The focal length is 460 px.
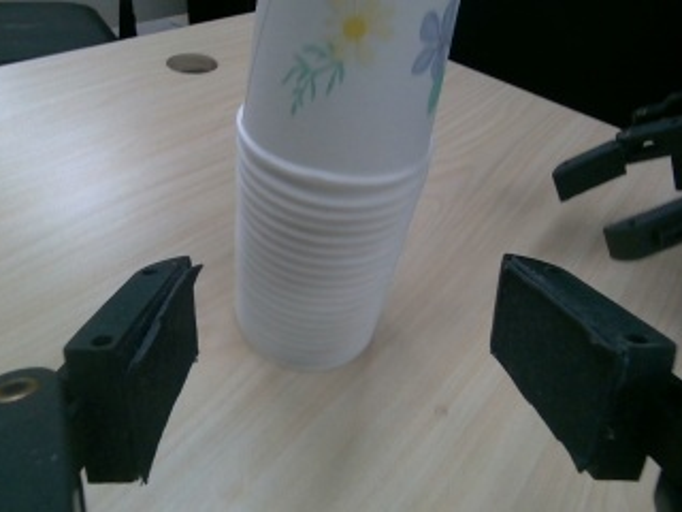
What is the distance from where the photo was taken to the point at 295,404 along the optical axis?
0.670 ft

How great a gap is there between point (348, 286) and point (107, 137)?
24.7 cm

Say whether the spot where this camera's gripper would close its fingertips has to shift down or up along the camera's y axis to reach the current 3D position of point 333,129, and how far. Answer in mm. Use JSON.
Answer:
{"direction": "up", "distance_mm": 45}

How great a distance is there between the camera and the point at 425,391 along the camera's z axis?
22.1 cm

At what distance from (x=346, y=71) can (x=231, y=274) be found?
0.153m

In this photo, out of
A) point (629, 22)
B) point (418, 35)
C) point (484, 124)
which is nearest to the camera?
point (418, 35)

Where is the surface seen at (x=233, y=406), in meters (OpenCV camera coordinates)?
(-0.047, 0.066, 0.198)

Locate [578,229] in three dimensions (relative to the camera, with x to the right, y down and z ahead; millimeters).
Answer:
(166, -19, 339)

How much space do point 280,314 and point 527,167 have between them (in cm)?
28.5

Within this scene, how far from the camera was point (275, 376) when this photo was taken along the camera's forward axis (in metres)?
0.213

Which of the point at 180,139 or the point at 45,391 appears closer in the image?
the point at 45,391

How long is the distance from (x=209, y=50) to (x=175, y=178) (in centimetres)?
22.8

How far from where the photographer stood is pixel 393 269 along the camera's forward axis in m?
0.201

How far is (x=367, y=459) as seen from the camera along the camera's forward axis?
19.3 centimetres

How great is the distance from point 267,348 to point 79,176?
18.4cm

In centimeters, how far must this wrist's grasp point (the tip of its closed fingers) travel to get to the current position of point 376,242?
6.0

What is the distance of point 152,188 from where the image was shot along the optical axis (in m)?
0.293

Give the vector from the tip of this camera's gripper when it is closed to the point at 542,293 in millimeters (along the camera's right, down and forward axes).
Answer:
(37, -1, -27)

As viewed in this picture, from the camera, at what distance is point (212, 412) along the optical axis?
194 mm

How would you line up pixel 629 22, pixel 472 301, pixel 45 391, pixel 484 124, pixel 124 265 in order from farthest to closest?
pixel 629 22 → pixel 484 124 → pixel 472 301 → pixel 124 265 → pixel 45 391

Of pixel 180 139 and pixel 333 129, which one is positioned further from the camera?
pixel 180 139

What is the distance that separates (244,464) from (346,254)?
0.308 ft

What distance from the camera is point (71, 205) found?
0.882 ft

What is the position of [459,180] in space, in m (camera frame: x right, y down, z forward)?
(0.089, -0.058, 0.362)

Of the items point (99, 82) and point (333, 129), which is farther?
point (99, 82)

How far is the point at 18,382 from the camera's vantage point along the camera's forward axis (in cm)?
6.0

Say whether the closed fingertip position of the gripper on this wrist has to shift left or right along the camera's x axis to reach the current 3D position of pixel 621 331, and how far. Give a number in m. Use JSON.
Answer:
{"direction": "right", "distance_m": 0.042}
